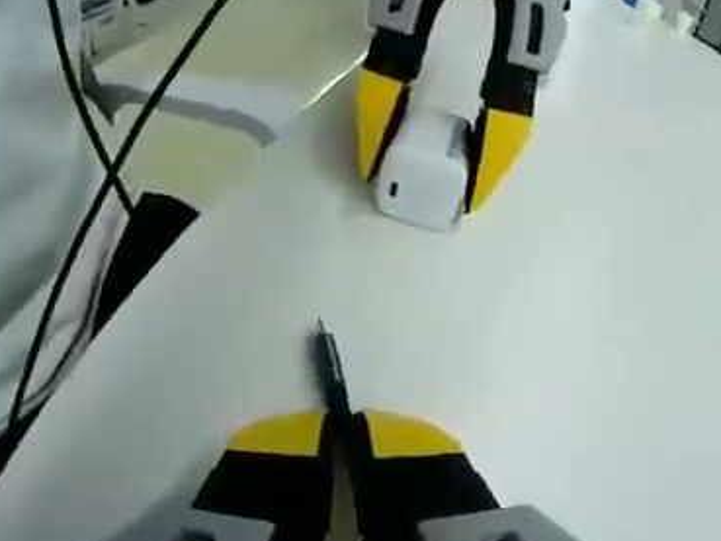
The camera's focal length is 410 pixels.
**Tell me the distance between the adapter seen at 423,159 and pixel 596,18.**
It comes to 811 mm.

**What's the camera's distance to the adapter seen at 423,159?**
Somewhere near 169 mm.

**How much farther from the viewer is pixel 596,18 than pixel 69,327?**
That's about 392 mm.

